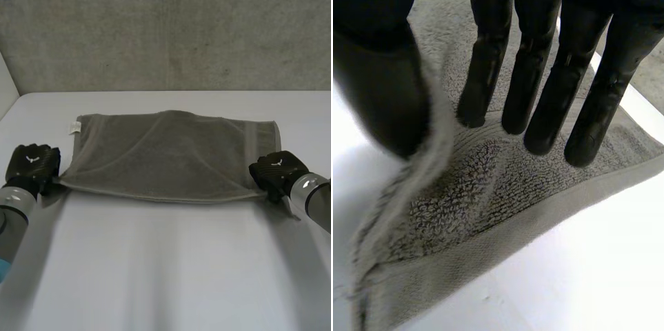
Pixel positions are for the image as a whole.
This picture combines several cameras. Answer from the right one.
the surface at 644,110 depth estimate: 51.1 cm.
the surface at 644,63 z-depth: 53.5 cm.
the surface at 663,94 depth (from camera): 53.2 cm.
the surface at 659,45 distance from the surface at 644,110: 12.8 cm.
